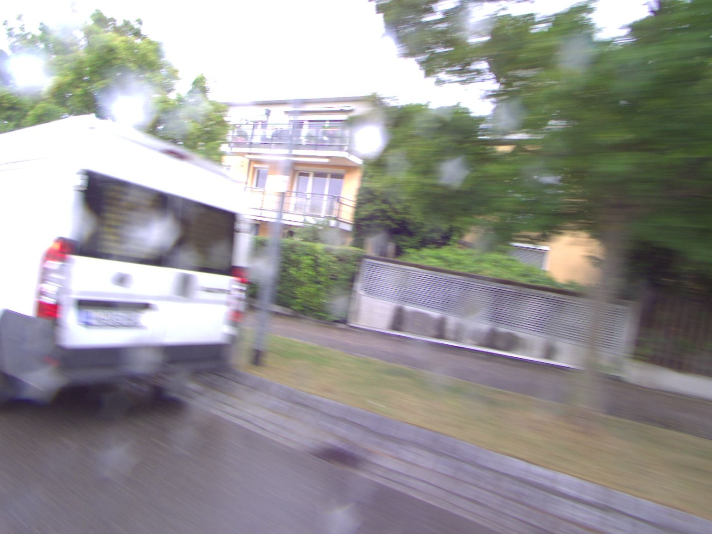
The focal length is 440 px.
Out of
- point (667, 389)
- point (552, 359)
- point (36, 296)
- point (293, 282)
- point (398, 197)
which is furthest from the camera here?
point (293, 282)

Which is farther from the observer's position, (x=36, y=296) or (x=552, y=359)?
(x=552, y=359)

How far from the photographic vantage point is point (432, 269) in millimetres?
10408

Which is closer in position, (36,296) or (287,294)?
(36,296)

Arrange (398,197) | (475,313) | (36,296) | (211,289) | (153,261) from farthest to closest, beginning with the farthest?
(475,313), (398,197), (211,289), (153,261), (36,296)

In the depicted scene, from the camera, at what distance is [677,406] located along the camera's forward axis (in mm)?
6823

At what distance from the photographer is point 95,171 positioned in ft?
11.8

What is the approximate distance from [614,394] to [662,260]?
2.49 meters

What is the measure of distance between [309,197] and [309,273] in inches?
409

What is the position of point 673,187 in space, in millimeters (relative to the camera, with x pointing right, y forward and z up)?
(2862, 3958, 687)

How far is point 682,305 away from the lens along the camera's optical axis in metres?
7.93

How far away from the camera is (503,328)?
30.9 ft

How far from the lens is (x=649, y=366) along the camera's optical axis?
788cm

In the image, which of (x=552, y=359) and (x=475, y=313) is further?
(x=475, y=313)

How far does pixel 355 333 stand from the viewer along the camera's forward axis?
35.3ft

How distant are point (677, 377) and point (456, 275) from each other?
446cm

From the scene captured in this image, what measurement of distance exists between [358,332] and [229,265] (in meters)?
6.75

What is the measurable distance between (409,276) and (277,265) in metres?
5.45

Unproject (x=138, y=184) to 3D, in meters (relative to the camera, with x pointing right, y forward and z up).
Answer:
(-1.91, 3.89, 0.69)

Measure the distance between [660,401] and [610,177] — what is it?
572 centimetres

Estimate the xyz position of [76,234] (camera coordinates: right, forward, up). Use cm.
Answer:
(-220, 347, 24)

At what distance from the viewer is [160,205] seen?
4.10 m

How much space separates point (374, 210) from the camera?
1208 cm
